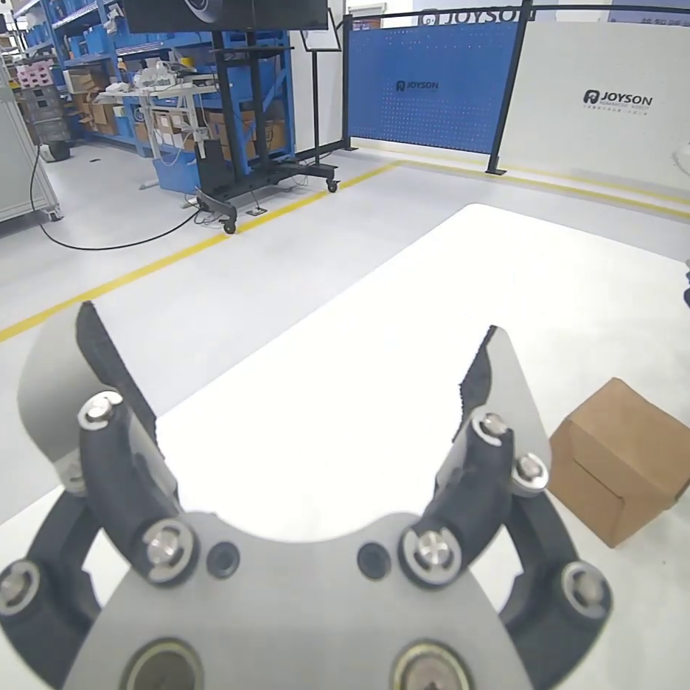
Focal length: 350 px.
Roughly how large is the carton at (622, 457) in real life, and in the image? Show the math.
Physical size ~ 10.8 cm
Edges: (573, 513), (664, 411)
Apparent size = sqrt((664 - 573)**2 + (513 - 411)**2) = 137 px
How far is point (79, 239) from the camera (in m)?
2.169
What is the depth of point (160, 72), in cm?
213.7
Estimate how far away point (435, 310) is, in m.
0.498
